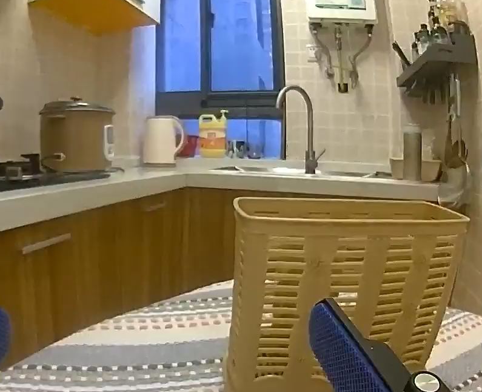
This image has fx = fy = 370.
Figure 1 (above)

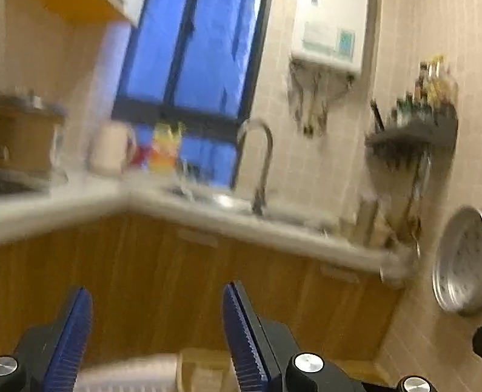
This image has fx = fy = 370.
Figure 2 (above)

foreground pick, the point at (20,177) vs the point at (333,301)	the point at (20,177)
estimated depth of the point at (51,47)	1.42 metres
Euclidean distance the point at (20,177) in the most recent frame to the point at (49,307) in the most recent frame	0.40 metres
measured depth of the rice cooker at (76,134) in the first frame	1.11 metres
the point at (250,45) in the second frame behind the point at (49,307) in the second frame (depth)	0.98 metres
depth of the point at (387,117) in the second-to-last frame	1.70 metres
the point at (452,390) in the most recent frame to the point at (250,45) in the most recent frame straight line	1.71 metres
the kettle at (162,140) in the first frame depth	1.69 metres
